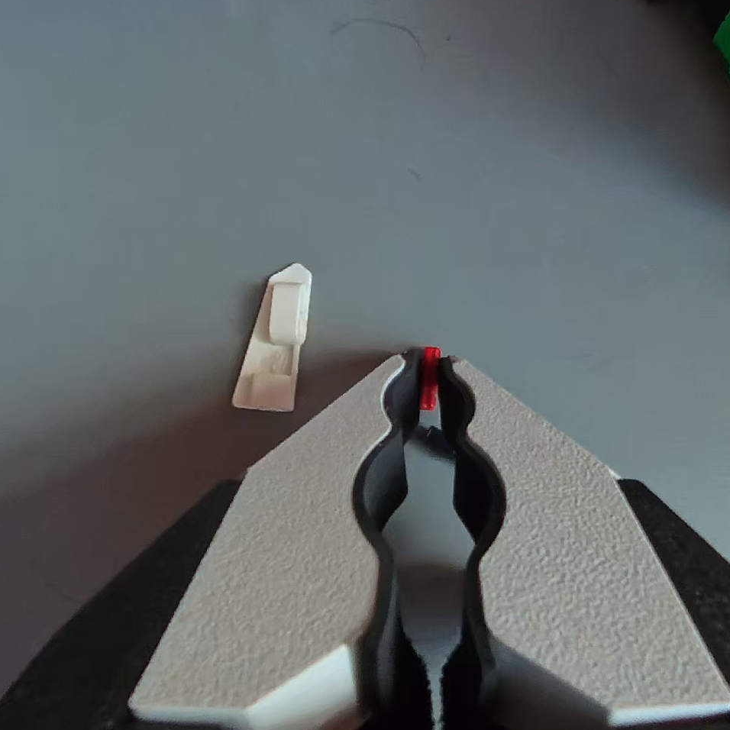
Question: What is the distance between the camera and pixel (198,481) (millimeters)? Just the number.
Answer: 152

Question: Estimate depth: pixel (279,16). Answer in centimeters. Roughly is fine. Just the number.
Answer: 18

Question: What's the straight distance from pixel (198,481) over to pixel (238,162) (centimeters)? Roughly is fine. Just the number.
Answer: 8

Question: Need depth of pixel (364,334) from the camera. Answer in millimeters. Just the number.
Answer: 158

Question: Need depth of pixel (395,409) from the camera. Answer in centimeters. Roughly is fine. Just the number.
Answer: 12

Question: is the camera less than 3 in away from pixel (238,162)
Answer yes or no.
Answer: no

